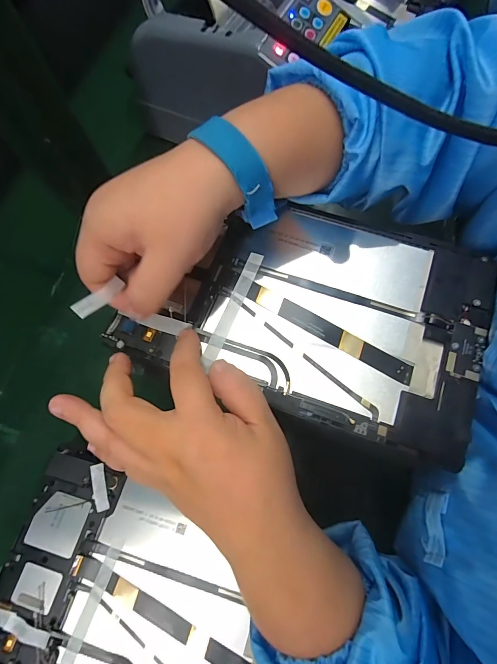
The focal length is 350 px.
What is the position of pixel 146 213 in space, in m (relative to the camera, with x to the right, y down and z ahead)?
(-0.052, -0.061, 0.182)

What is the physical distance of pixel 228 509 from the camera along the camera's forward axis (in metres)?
0.185

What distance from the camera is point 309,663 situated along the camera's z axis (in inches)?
7.25

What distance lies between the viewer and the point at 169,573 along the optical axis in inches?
10.40

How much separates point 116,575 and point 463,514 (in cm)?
24.7

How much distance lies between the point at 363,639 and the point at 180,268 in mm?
216

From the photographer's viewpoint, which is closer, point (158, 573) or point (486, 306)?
point (486, 306)

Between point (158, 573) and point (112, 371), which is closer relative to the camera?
point (112, 371)

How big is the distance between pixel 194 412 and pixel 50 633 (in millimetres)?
219

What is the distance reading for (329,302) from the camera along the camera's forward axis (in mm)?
237

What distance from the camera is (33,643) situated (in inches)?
10.07

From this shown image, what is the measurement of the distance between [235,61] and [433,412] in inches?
12.65

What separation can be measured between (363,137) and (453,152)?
6.9cm

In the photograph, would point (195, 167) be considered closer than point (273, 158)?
Yes

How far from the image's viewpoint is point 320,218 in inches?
10.28

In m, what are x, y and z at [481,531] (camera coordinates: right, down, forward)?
(0.125, 0.106, 0.179)

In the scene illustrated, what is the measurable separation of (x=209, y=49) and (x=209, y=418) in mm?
311

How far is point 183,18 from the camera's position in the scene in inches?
12.26

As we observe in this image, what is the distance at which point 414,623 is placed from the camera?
0.195 meters

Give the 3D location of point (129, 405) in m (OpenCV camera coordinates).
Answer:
(-0.064, 0.040, 0.193)

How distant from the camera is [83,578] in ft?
0.881

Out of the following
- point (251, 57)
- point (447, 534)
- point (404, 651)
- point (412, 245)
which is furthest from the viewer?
point (251, 57)

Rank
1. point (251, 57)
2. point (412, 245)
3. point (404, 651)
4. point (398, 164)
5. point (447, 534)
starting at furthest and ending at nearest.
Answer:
1. point (251, 57)
2. point (412, 245)
3. point (398, 164)
4. point (447, 534)
5. point (404, 651)
